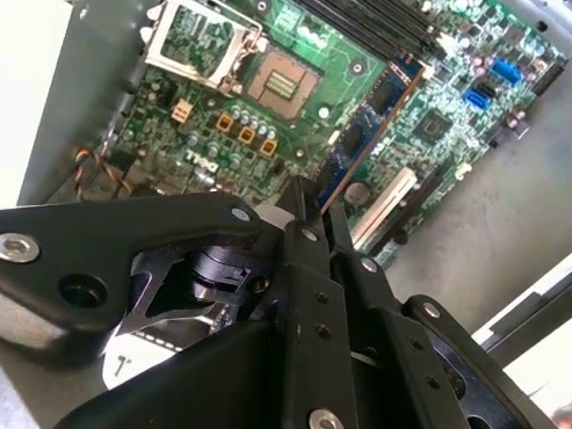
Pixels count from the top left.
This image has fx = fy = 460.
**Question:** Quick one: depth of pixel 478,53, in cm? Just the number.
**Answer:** 30.9

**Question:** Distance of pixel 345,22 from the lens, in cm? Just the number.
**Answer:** 29.8

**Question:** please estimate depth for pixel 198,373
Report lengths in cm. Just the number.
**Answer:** 7.0

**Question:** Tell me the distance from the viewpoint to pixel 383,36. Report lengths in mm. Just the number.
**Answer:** 301

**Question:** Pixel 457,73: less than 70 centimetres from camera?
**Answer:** Yes

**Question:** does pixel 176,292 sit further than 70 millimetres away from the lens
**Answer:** Yes

